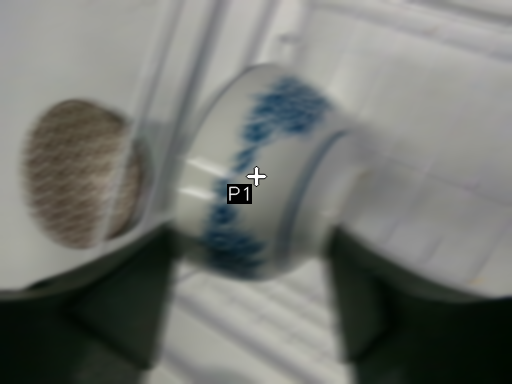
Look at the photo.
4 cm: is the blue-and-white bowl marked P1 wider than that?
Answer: yes
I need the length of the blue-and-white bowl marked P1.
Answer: 9.4 cm
